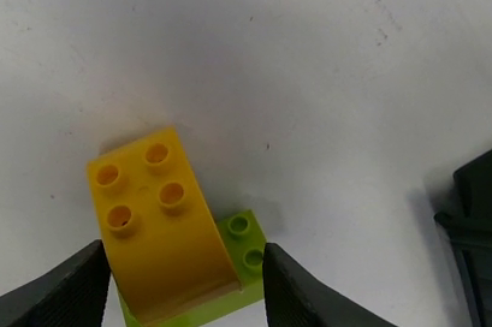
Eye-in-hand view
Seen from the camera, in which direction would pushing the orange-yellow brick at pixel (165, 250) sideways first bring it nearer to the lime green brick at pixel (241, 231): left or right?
right
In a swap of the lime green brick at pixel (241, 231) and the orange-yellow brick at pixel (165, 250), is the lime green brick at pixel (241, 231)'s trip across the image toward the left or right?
left
